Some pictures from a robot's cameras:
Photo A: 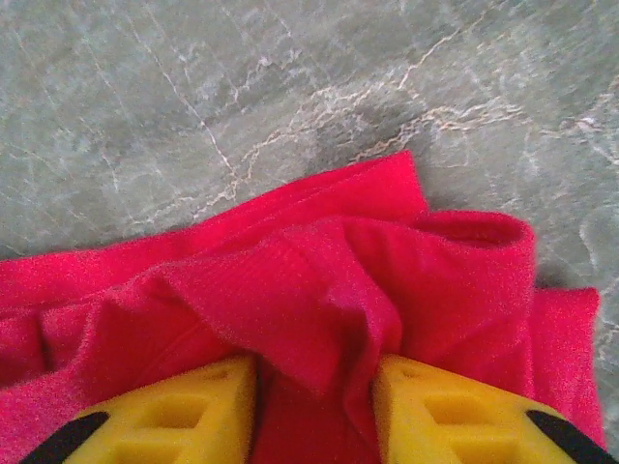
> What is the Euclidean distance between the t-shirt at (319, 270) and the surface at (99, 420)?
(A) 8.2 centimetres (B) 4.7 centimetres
B
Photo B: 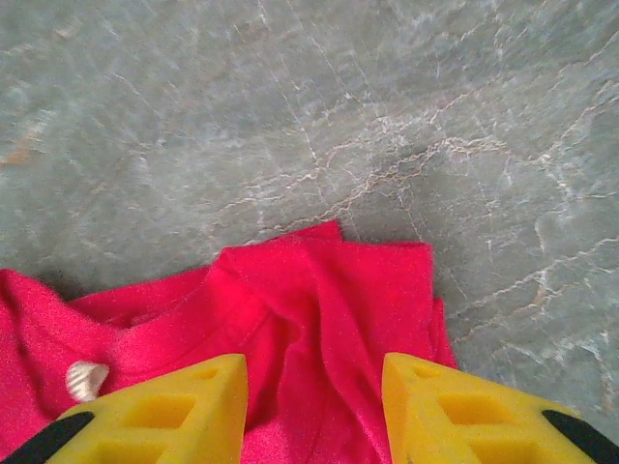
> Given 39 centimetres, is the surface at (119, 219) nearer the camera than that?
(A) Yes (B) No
A
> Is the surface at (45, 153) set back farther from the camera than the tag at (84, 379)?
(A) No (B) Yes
B
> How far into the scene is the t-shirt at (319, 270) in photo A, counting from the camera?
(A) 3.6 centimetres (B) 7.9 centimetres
B
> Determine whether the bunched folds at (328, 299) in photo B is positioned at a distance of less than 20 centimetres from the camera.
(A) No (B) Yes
B
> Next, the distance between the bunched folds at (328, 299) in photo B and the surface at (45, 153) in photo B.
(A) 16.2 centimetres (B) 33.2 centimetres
A
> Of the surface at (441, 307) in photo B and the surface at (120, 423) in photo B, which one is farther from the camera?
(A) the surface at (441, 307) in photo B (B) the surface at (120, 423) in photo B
A
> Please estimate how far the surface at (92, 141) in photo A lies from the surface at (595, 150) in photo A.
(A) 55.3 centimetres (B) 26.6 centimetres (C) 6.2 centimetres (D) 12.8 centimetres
D
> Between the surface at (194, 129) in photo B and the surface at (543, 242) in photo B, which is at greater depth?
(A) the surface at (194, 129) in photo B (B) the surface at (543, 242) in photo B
A
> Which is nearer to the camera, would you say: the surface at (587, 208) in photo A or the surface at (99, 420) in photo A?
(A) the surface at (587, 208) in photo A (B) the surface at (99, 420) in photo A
B
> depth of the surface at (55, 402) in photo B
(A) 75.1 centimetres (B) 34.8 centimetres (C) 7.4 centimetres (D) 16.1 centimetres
D
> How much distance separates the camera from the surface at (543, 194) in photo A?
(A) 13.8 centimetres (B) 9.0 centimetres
B
